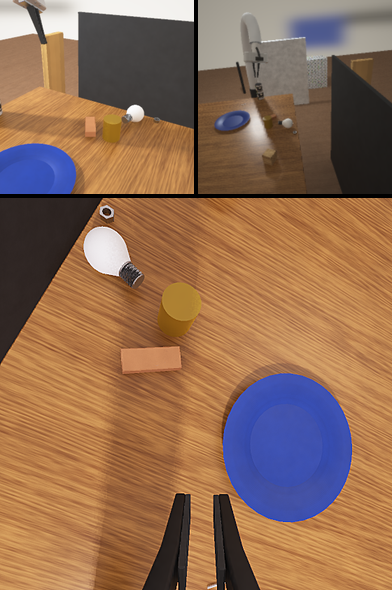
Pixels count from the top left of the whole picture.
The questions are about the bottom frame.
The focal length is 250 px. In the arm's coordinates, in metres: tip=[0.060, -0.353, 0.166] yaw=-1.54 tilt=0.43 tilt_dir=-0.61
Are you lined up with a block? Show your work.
Block: pixel (150, 360)
Where the gripper would land: (154, 446)
Error right in the picture ≈ -0.009 m
Error up in the picture ≈ 0.122 m
Picture right, in the arm's axes = (cos(yaw), sin(yaw)) = (cos(-1.54), sin(-1.54)) = (0.031, -1.000)
Picture up, in the arm's axes = (-sin(yaw), cos(yaw)) = (1.000, 0.031)
Move = error right × picture right + error up × picture up = -0.009 × (0.031, -1.000) + 0.122 × (1.000, 0.031) = (0.122, 0.013) m
New position = tip + move = (0.060, -0.353) + (0.122, 0.013) = (0.182, -0.340) m
Length of the move = √(0.122² + 0.013²) = 0.123 m
Lined up (within 0.02 m)? 0.123 ≥ 0.02, so no
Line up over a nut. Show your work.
Nut: pixel (107, 210)
Where the gripper would land: (154, 446)
Error right in the picture ≈ -0.078 m
Error up in the picture ≈ 0.351 m
Picture right, in the arm's axes = (cos(yaw), sin(yaw)) = (cos(-1.54), sin(-1.54)) = (0.031, -1.000)
Picture up, in the arm's axes = (-sin(yaw), cos(yaw)) = (1.000, 0.031)
Move = error right × picture right + error up × picture up = -0.078 × (0.031, -1.000) + 0.351 × (1.000, 0.031) = (0.349, 0.089) m
New position = tip + move = (0.060, -0.353) + (0.349, 0.089) = (0.409, -0.264) m
Length of the move = √(0.349² + 0.089²) = 0.360 m
Lined up to begin with (within 0.02 m)? 0.360 ≥ 0.02, so no
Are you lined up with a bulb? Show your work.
Bulb: pixel (111, 255)
Where the gripper would land: (154, 446)
Error right in the picture ≈ -0.064 m
Error up in the picture ≈ 0.251 m
Picture right, in the arm's axes = (cos(yaw), sin(yaw)) = (cos(-1.54), sin(-1.54)) = (0.031, -1.000)
Picture up, in the arm's axes = (-sin(yaw), cos(yaw)) = (1.000, 0.031)
Move = error right × picture right + error up × picture up = -0.064 × (0.031, -1.000) + 0.251 × (1.000, 0.031) = (0.249, 0.072) m
New position = tip + move = (0.060, -0.353) + (0.249, 0.072) = (0.309, -0.281) m
Length of the move = √(0.249² + 0.072²) = 0.259 m
Lined up (within 0.02 m)? 0.259 ≥ 0.02, so no
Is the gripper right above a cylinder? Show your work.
Cylinder: pixel (179, 308)
Where the gripper would land: (154, 446)
Error right in the picture ≈ 0.023 m
Error up in the picture ≈ 0.181 m
Picture right, in the arm's axes = (cos(yaw), sin(yaw)) = (cos(-1.54), sin(-1.54)) = (0.031, -1.000)
Picture up, in the arm's axes = (-sin(yaw), cos(yaw)) = (1.000, 0.031)
Move = error right × picture right + error up × picture up = 0.023 × (0.031, -1.000) + 0.181 × (1.000, 0.031) = (0.182, -0.017) m
New position = tip + move = (0.060, -0.353) + (0.182, -0.017) = (0.242, -0.370) m
Length of the move = √(0.182² + (-0.017)²) = 0.183 m
Lined up (within 0.02 m)? 0.183 ≥ 0.02, so no
